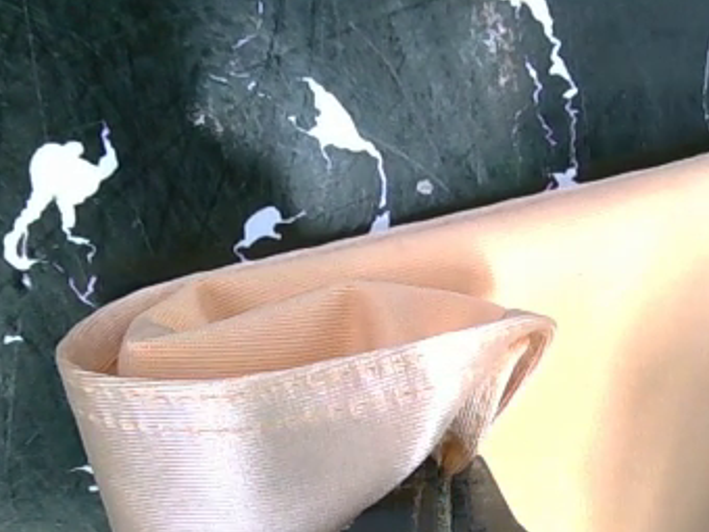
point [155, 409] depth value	11 cm
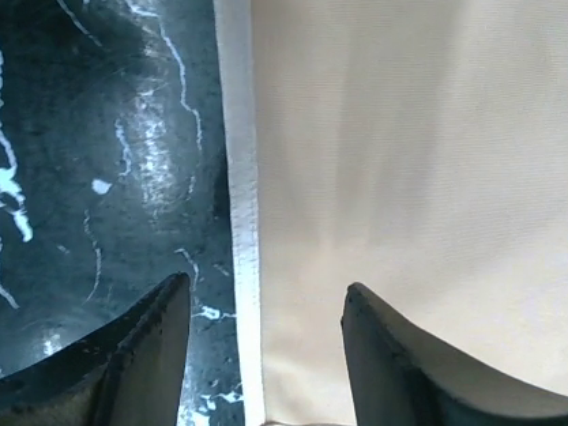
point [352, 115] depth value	15 cm
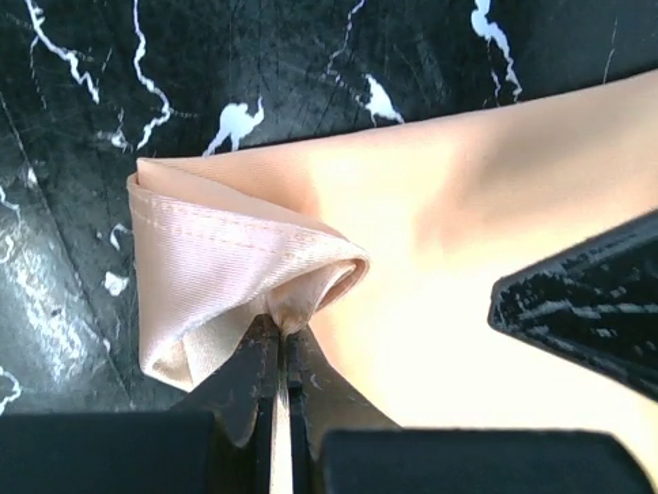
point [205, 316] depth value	12 cm
